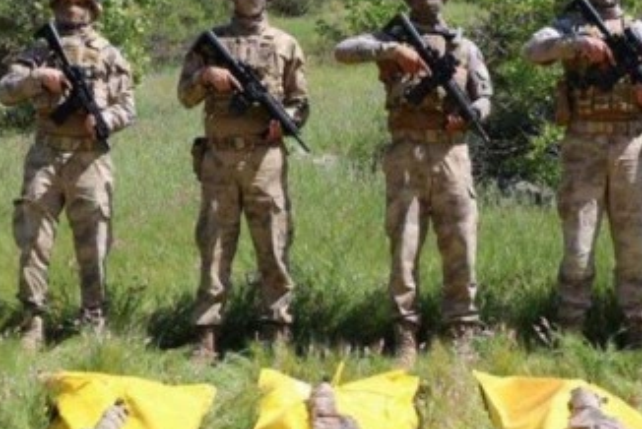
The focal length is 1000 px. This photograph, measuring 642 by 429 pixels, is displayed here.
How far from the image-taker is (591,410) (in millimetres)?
4239

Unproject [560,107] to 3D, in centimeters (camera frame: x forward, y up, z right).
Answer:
(600, 64, 143)

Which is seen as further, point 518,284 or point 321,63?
point 321,63

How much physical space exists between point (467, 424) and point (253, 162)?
7.04ft

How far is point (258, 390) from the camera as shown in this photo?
5.04 m

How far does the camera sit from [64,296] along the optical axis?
673 cm

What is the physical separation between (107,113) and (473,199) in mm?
2230

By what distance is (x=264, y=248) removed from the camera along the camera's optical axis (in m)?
5.96

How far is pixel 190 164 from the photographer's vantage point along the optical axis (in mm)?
11213

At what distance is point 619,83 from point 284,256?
7.20 ft

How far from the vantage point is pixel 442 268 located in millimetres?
6640

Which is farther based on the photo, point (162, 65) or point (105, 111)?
point (162, 65)

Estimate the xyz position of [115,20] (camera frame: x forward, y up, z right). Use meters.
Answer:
(18.46, 3.48, -3.70)

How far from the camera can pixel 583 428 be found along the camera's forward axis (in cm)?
411

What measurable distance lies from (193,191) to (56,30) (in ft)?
12.8

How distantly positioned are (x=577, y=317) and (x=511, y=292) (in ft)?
2.68

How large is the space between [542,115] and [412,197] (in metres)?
5.34

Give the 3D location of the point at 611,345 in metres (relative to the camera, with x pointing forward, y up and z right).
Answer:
(5.69, -0.75, 1.67)

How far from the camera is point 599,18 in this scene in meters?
5.79

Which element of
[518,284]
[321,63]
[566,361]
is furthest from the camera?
[321,63]

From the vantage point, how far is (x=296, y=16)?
4157 cm

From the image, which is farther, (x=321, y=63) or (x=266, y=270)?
(x=321, y=63)

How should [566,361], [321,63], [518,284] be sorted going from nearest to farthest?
[566,361]
[518,284]
[321,63]
